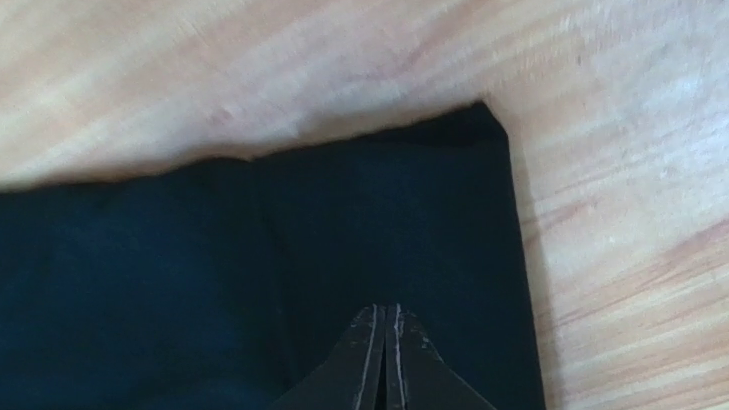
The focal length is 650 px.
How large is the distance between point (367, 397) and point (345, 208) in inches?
4.73

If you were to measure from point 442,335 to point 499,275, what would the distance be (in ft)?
0.096

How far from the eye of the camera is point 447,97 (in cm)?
19.3

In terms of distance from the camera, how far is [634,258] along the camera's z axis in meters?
0.195

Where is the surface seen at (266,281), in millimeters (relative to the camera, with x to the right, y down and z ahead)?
(-34, 27, 225)

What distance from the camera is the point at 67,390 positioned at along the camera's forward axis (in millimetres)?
258

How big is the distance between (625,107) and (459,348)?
0.092 metres

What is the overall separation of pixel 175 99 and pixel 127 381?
11.4 cm

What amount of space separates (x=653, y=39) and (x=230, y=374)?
0.182 m

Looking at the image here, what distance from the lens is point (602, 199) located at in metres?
0.191

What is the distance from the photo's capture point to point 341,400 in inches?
3.48

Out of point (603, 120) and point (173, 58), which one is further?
point (173, 58)

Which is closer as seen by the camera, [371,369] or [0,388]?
[371,369]

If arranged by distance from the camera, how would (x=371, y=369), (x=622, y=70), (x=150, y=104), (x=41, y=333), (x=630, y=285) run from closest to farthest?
(x=371, y=369), (x=622, y=70), (x=630, y=285), (x=150, y=104), (x=41, y=333)

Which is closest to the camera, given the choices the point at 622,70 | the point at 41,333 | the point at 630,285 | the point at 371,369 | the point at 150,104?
the point at 371,369

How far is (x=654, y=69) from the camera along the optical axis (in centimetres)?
17.5

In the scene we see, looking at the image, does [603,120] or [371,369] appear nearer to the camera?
[371,369]

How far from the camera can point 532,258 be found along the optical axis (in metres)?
0.203

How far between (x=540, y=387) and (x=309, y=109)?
4.66 inches

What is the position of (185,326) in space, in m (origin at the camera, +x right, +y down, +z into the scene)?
(-0.066, 0.045, 0.239)

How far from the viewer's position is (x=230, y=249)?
0.224 meters

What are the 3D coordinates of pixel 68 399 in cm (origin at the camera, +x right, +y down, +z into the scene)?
(-12.0, 7.9, 25.9)

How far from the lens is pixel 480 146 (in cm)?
19.1
